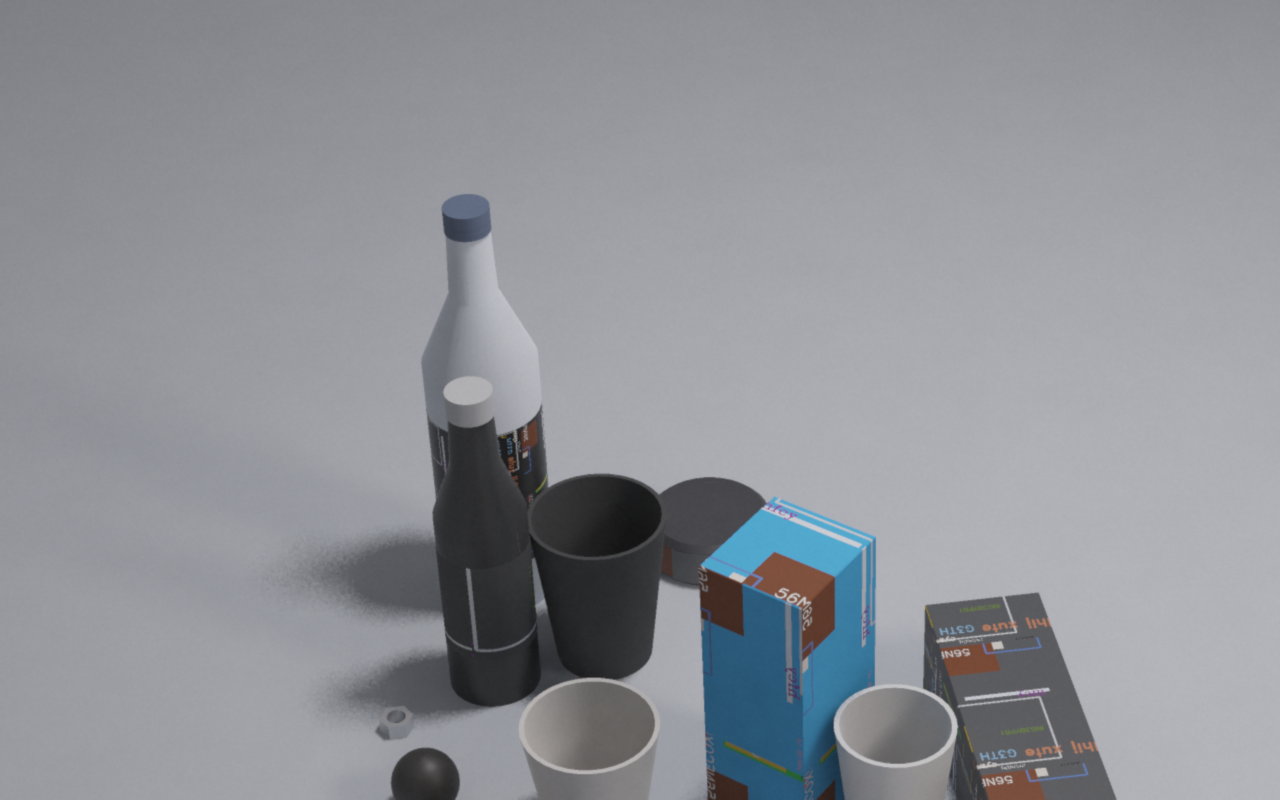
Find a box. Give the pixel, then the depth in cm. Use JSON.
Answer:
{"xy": [784, 651], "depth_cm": 158.2}

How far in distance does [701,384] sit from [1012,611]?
413 mm

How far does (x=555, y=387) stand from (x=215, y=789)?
47.2 centimetres

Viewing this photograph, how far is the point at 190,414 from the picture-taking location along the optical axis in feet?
6.807

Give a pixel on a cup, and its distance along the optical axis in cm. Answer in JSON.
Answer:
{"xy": [603, 589], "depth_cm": 175.1}

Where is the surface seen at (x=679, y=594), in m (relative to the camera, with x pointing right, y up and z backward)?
(0.027, -0.132, -1.878)

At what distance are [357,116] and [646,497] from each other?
755 millimetres

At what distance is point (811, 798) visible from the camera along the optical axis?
5.406 feet

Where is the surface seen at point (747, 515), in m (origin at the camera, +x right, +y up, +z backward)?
(0.074, -0.079, -1.889)

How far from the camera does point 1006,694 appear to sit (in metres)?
1.677

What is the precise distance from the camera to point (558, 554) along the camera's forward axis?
5.706 ft

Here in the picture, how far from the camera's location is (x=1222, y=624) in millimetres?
1829

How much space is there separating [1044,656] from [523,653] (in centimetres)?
33.3

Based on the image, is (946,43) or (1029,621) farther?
(946,43)

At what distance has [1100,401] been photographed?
6.688ft

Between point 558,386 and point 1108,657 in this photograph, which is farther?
point 558,386

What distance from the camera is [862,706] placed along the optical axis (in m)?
1.646

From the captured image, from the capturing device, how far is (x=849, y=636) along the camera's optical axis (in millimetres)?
1619

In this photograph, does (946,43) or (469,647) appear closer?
(469,647)
